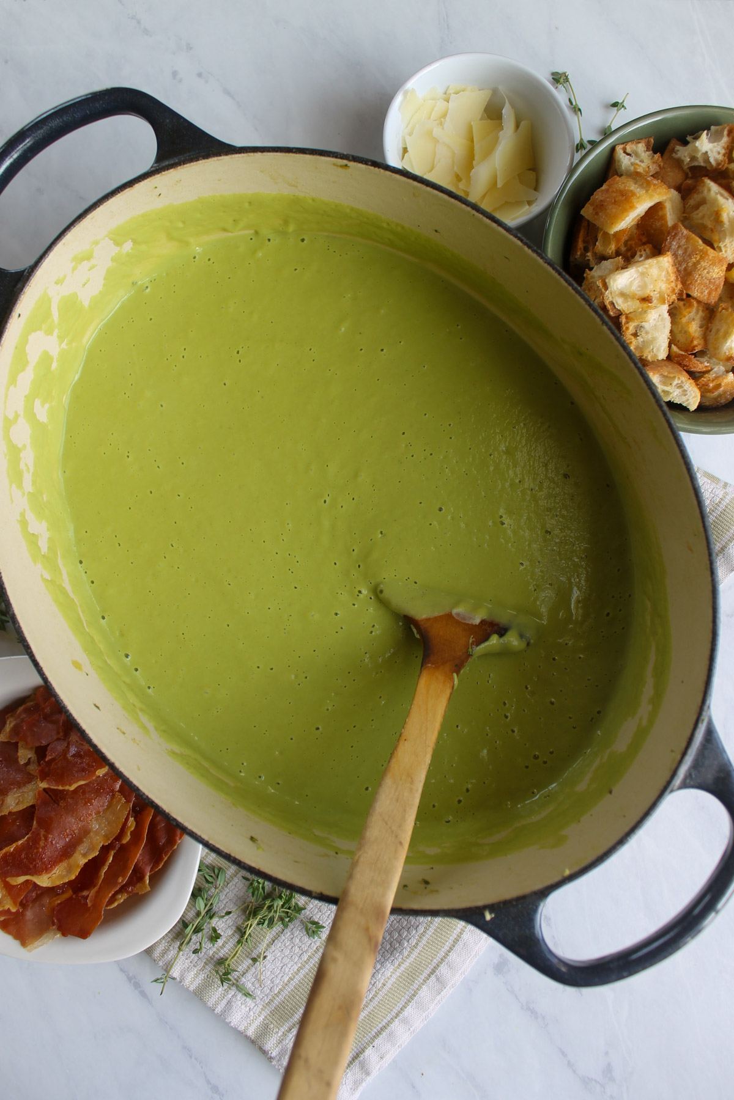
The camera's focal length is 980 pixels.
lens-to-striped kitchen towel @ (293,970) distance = 475 millimetres
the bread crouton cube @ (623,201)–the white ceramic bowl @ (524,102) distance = 82 millimetres
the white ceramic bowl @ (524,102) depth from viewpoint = 465 millimetres
